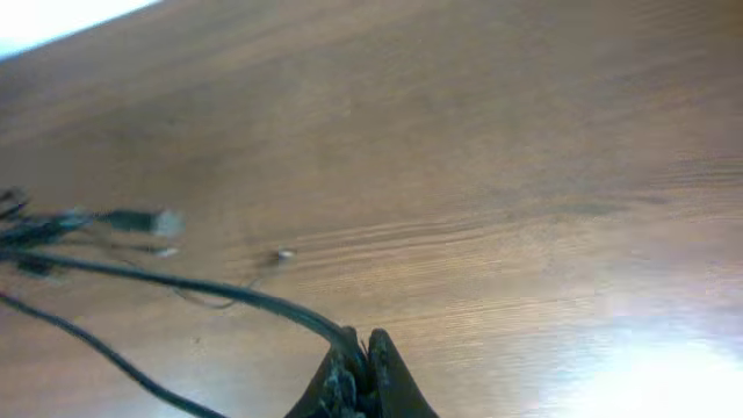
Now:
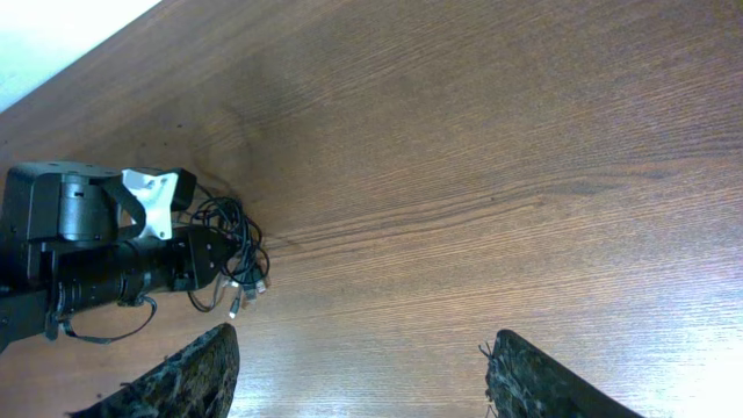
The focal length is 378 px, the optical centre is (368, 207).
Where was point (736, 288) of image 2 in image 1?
[730, 304]
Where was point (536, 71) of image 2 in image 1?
[551, 103]
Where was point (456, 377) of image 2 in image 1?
[468, 399]
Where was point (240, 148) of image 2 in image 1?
[243, 150]
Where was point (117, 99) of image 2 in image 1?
[100, 89]
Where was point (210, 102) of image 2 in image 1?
[214, 102]
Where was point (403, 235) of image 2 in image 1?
[418, 246]
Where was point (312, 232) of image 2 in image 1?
[317, 241]
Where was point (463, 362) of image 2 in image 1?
[476, 381]
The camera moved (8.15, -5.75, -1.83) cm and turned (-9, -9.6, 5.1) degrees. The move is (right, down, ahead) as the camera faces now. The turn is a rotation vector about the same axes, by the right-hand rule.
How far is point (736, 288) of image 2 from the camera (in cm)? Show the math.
In image 1: (730, 304)
Lens distortion: small
With the camera's turn undone = (730, 304) rotated by (9, 9.6, -5.1) degrees = (871, 215)
Shift in x = 871 − 736 = 135 px
Pixels from centre = 871 − 368 = 503 px
Depth = (focal length × move right − pixels from centre × move ahead) ÷ shift = (378 × 8.15 − 503 × (-1.83)) ÷ 135 = (3080.7 − (-920.49)) ÷ 135 = 4001.19 ÷ 135 = 29.6 cm
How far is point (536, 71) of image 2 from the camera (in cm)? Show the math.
In image 1: (551, 103)
Lens distortion: small
With the camera's turn undone = (551, 103) rotated by (9, 9.6, -5.1) degrees = (638, -2)
Shift in x = 638 − 536 = 102 px
Pixels from centre = 638 − 368 = 270 px
Depth = (focal length × move right − pixels from centre × move ahead) ÷ shift = (378 × 8.15 − 270 × (-1.83)) ÷ 102 = (3080.7 − (-494.1)) ÷ 102 = 3574.8 ÷ 102 = 35.0 cm
